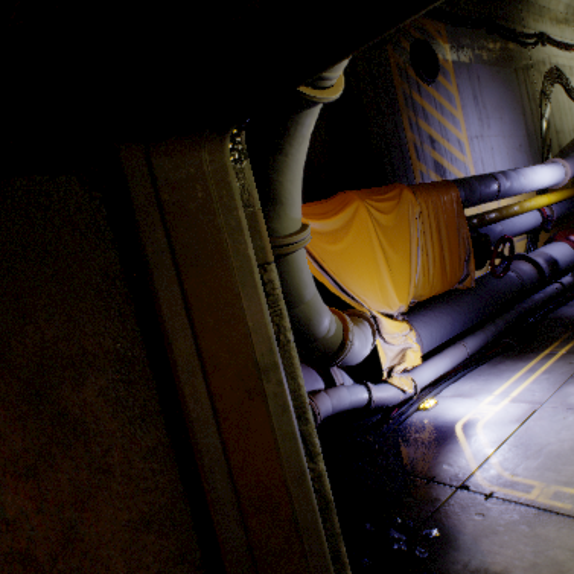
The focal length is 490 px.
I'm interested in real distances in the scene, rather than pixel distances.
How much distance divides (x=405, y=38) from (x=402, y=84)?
0.93 meters

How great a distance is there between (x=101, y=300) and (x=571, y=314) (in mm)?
7514

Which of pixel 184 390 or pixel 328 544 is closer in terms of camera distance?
pixel 184 390

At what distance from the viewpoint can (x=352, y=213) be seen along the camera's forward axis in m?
5.52

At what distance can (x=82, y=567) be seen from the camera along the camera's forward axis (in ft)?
4.24

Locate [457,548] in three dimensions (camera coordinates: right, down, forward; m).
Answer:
(1.06, 1.60, 2.94)

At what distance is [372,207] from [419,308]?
5.51ft

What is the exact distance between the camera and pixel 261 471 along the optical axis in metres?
1.56

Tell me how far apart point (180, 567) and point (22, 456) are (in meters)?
0.55

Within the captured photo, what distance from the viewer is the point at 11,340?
1.24 metres

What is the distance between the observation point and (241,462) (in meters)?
1.52

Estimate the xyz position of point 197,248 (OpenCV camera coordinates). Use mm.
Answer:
(-259, -116, 1487)

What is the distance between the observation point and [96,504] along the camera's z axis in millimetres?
1321

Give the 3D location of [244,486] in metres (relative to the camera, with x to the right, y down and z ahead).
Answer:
(-0.12, 0.61, 1.52)

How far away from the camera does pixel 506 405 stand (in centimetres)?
466

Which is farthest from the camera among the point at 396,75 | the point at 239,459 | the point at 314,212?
the point at 396,75

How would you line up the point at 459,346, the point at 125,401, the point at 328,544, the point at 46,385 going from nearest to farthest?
the point at 46,385
the point at 125,401
the point at 328,544
the point at 459,346

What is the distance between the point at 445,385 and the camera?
5485 mm

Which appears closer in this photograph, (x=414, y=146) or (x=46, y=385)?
(x=46, y=385)

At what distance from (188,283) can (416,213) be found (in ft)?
17.3

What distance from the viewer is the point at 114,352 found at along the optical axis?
1.38 meters

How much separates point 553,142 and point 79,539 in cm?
1408
